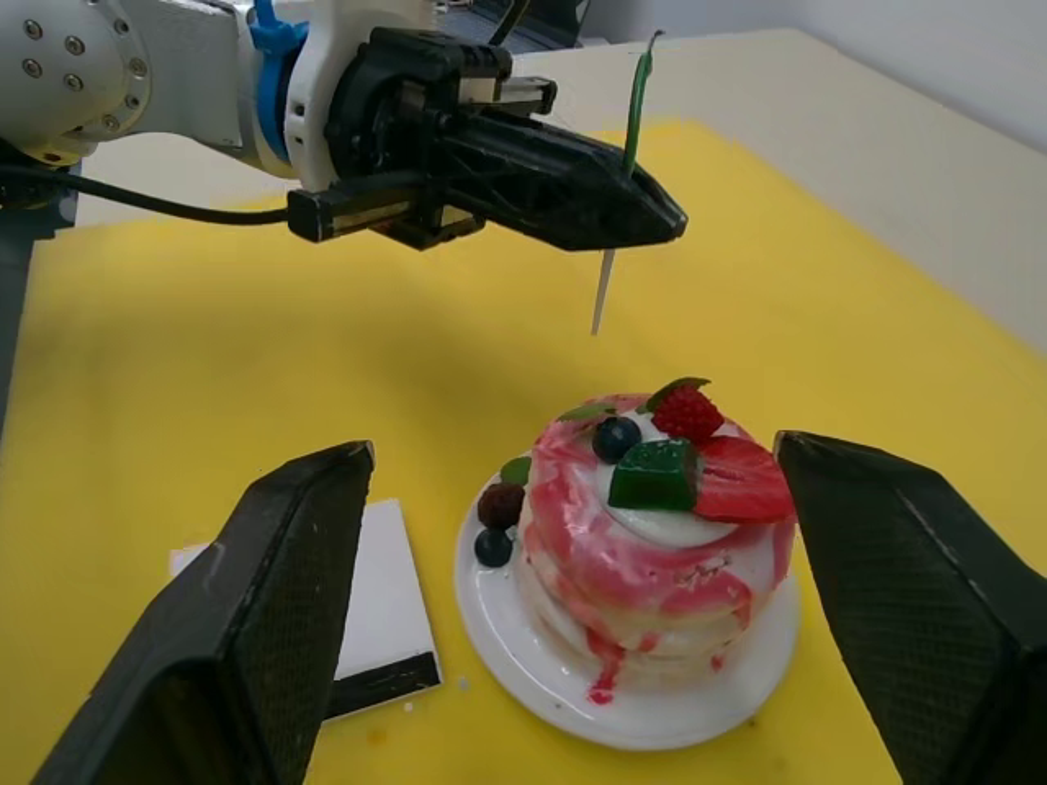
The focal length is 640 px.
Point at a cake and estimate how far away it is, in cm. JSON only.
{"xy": [651, 511], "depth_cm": 17.6}
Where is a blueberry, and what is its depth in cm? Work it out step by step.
Location: (615, 437)
Endpoints: (596, 454), (632, 420)
Size in the image = sqrt((632 - 596)^2 + (454 - 420)^2) = 50 px
Actual size: about 1.4 cm
Distance = focal length * actual size / size in the image = 640 * 1.4 / 50 = 17.9 cm
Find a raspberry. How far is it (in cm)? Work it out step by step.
Location: (684, 416)
Endpoints: (665, 397), (710, 437)
Size in the image = sqrt((710 - 665)^2 + (437 - 397)^2) = 60 px
Actual size: about 1.8 cm
Distance = focal length * actual size / size in the image = 640 * 1.8 / 60 = 19.2 cm
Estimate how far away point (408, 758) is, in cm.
19.4
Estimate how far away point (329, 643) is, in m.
0.08
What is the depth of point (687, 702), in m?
0.19
